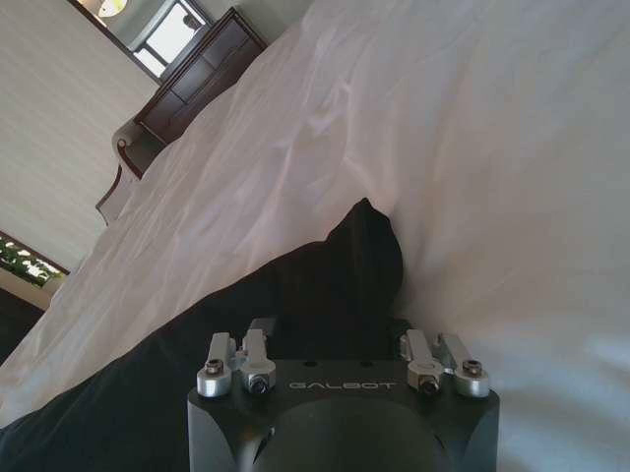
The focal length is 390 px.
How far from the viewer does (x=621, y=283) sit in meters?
0.127

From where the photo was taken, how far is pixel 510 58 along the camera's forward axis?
0.239 m

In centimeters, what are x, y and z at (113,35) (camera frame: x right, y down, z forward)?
(-158.9, -164.9, 307.8)

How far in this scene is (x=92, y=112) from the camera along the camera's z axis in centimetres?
342.9

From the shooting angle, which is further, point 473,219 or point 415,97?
point 415,97

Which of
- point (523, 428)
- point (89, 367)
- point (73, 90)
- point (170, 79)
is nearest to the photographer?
point (523, 428)

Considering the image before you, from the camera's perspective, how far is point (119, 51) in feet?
10.449

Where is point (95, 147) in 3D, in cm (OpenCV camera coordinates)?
(-201.6, -87.3, 359.3)

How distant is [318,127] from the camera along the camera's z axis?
1.402 feet

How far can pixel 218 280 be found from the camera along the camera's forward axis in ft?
1.158

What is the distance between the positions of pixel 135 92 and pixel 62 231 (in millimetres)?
1745

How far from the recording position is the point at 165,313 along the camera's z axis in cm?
39.2

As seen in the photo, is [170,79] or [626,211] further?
[170,79]

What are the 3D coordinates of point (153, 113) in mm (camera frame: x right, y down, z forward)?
(-1245, -999, 3030)

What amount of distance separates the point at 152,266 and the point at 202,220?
9.5 centimetres

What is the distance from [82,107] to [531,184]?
4038 mm

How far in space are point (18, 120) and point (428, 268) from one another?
432.1 cm

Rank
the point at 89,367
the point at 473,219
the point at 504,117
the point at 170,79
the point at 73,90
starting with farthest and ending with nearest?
1. the point at 73,90
2. the point at 170,79
3. the point at 89,367
4. the point at 504,117
5. the point at 473,219

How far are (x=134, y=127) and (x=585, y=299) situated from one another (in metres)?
3.378

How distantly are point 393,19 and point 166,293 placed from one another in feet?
1.260

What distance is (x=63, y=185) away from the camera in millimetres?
3764

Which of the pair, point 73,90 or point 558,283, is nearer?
point 558,283

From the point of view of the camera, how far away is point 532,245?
0.157m
